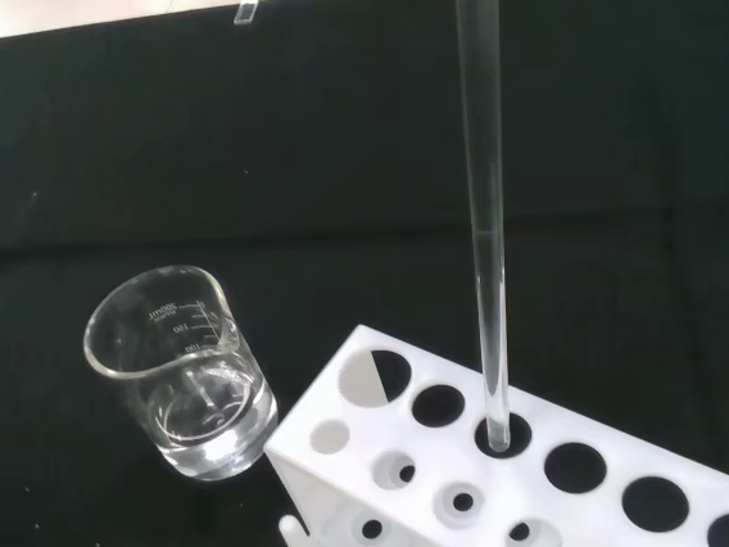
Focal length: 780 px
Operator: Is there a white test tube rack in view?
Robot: yes
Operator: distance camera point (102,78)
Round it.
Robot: roughly 29 inches
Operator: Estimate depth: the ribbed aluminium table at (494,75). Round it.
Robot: I can't find the ribbed aluminium table in this picture.
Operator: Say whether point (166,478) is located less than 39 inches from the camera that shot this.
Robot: yes
